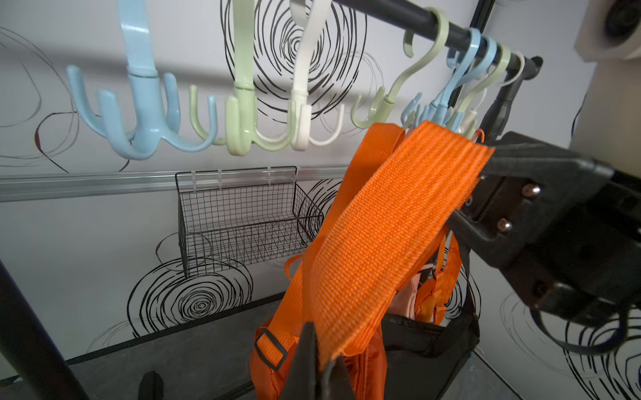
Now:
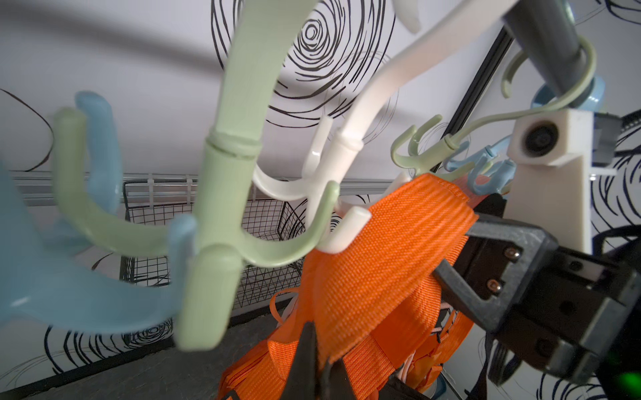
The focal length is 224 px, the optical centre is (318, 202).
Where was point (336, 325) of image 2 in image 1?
moved
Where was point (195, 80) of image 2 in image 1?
[218, 95]
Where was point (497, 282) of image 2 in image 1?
moved
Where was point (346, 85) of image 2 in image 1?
[334, 82]
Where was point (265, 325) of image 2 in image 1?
hidden
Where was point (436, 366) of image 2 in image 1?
[440, 306]
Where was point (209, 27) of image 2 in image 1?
[224, 57]
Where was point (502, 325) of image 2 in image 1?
moved
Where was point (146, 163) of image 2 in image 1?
[189, 161]
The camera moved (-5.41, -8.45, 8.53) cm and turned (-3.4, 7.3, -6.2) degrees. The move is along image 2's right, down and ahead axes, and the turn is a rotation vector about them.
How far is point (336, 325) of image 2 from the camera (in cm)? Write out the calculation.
In image 1: it moved, so can't triangulate
Depth by eye ≈ 8.5 cm
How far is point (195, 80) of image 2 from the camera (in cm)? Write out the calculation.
In image 1: (218, 95)
Lens distortion: small, but non-square pixels can throw off triangulation
Depth by eye ≈ 31.7 cm
